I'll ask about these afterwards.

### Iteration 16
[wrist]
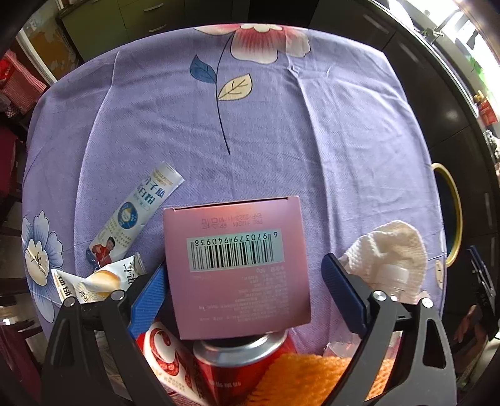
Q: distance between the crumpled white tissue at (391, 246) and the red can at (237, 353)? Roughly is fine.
About 146 millimeters
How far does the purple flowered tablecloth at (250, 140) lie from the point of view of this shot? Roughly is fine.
About 169 millimeters
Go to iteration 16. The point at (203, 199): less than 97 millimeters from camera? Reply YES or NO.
NO

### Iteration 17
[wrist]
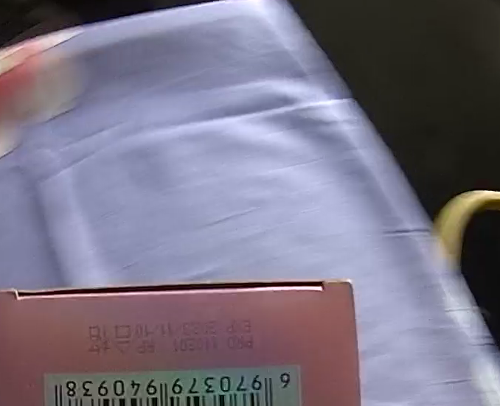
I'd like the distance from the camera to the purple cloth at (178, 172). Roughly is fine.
About 288 millimeters
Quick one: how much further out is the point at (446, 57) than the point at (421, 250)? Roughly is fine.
About 373 millimeters
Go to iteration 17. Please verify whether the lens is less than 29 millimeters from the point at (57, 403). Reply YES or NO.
NO
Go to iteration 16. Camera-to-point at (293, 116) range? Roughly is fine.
About 180 millimeters
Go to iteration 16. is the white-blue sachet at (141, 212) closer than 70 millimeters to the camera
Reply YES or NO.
NO
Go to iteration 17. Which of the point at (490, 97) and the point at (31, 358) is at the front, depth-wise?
The point at (31, 358)
